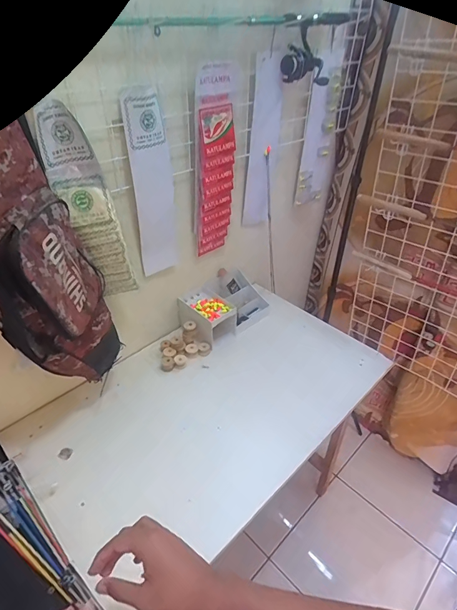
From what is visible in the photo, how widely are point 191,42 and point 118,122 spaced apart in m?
0.206

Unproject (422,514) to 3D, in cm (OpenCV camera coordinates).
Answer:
(70.1, 75.3, 135.9)

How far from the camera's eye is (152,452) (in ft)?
2.528

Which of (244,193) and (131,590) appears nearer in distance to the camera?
(131,590)

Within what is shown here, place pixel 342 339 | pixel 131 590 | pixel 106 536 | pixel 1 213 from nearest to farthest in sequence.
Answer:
1. pixel 131 590
2. pixel 1 213
3. pixel 106 536
4. pixel 342 339

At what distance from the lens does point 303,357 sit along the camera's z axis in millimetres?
981

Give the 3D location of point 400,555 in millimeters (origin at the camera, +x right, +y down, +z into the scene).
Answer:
(592, 863, 1298)

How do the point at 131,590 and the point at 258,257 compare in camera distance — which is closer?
the point at 131,590

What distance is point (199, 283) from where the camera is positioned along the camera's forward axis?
40.97 inches

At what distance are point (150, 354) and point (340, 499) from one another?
952 mm

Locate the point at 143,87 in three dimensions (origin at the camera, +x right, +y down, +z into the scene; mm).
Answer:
(-156, -398, 690)

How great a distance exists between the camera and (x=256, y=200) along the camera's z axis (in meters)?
1.041

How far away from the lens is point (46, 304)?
22.35 inches

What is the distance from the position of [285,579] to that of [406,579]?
43.8 centimetres

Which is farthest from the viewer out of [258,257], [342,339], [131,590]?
[258,257]

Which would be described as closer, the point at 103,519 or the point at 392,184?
the point at 103,519

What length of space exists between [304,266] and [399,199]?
18.40 inches

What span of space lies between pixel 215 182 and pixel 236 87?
20.2 cm

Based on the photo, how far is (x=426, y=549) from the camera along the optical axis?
1271 mm

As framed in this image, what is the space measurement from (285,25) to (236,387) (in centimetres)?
82.8

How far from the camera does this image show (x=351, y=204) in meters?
1.137

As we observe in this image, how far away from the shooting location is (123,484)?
2.394ft

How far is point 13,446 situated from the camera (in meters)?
0.770
